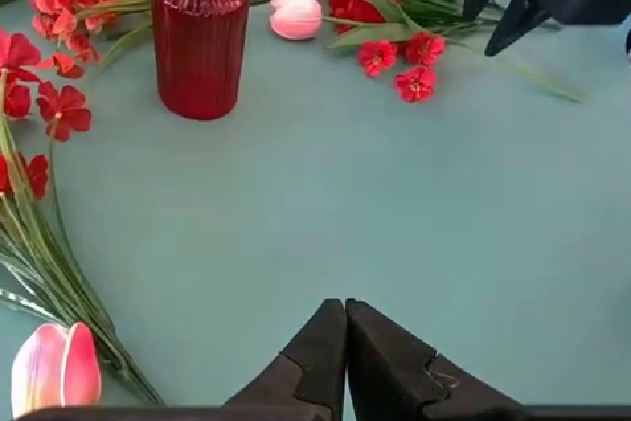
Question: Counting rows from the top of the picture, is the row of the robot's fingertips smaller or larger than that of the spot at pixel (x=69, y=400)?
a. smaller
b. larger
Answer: a

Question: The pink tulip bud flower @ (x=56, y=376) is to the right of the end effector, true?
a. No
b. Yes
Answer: a

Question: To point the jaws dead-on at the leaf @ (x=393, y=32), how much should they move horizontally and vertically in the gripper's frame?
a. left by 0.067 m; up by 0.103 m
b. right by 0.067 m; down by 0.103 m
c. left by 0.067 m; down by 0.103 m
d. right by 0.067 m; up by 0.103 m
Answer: d

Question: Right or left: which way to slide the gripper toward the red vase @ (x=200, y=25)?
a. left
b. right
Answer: a

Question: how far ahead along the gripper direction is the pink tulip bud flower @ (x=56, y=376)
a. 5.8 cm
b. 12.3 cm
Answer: a

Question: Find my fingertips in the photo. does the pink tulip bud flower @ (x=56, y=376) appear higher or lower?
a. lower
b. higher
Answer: a

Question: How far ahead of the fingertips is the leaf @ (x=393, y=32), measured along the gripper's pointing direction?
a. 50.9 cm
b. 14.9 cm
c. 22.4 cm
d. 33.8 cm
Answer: d

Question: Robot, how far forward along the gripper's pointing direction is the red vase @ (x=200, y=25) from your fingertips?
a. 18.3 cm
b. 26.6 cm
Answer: a

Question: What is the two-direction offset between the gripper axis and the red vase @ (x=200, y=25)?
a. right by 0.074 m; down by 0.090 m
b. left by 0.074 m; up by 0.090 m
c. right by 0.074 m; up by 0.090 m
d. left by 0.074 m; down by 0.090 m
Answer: b

